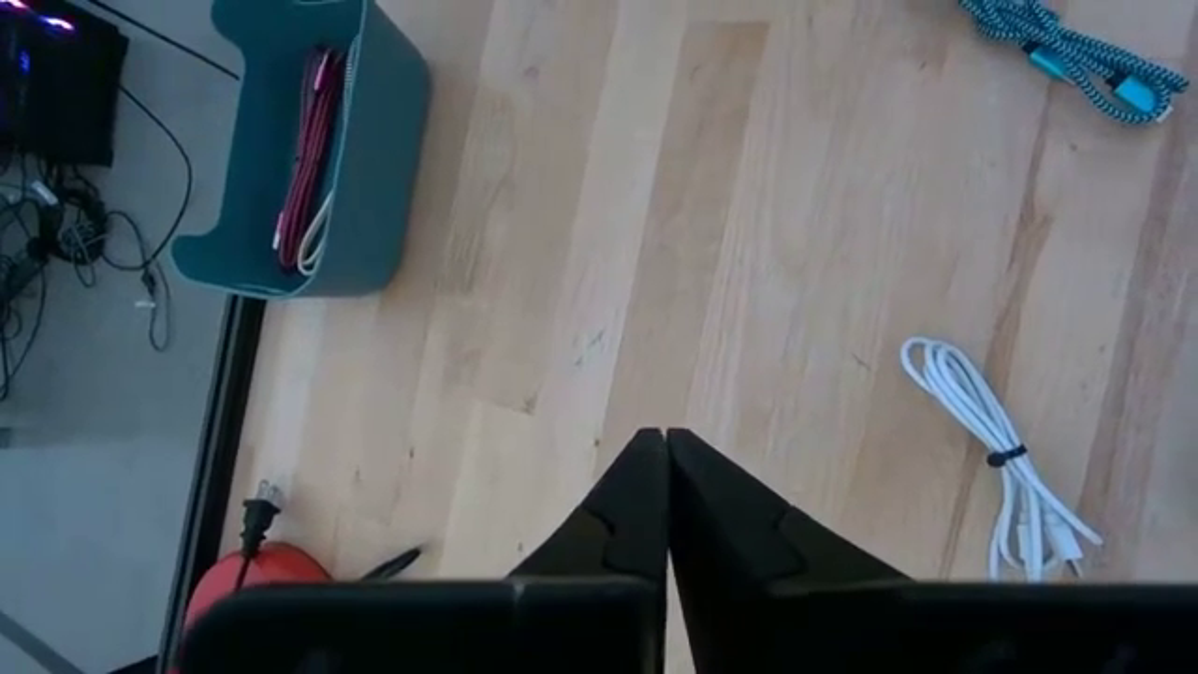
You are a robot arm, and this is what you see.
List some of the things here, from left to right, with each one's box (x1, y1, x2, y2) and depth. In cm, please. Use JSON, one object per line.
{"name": "black tangled cable", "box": [0, 198, 47, 401], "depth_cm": 213.9}
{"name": "black electronic box", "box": [0, 0, 129, 167], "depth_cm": 190.9}
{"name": "black tangled cable", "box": [51, 167, 172, 352], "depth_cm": 198.1}
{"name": "teal plastic bin", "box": [170, 0, 431, 300], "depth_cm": 37.6}
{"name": "black power plug", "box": [234, 479, 283, 590], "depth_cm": 43.8}
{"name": "dark red braided cable", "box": [277, 51, 346, 271], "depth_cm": 43.4}
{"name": "white bundled cable", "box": [298, 195, 331, 277], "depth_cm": 44.9}
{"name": "white bundled cable", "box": [900, 337, 1103, 582], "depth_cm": 26.8}
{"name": "blue braided cable", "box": [958, 0, 1189, 125], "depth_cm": 26.5}

